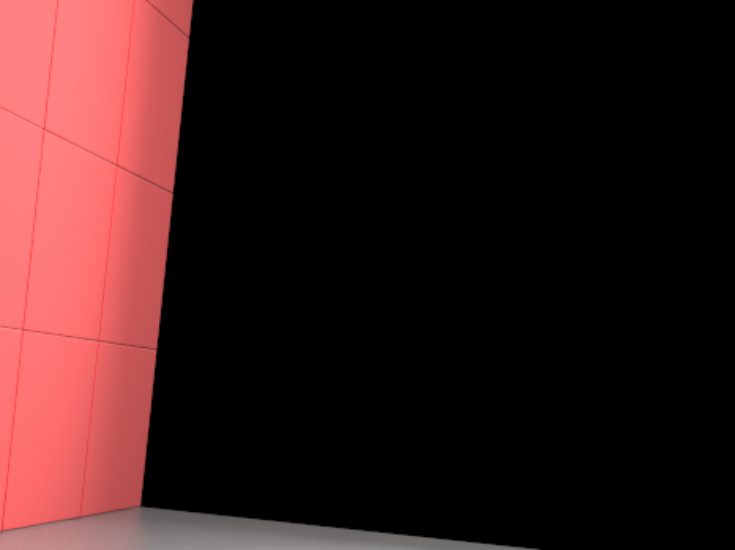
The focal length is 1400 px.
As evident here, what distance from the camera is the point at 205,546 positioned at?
11.8ft

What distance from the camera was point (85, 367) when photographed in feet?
13.0

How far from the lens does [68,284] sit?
12.5 feet

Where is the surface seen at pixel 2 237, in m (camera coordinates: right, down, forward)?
(-0.85, -0.08, 3.41)

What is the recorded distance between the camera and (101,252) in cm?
402

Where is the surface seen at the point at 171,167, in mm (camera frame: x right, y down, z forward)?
(-611, -333, 4537)

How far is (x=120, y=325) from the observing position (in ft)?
13.8

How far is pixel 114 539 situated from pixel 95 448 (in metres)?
0.57

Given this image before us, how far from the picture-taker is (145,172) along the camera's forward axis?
4319mm

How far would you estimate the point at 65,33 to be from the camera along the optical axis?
369 centimetres

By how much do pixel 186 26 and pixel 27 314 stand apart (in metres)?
1.37

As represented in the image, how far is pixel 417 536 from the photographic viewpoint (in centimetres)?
432

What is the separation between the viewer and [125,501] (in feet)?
14.3

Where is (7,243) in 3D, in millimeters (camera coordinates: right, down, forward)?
(-847, -70, 3440)
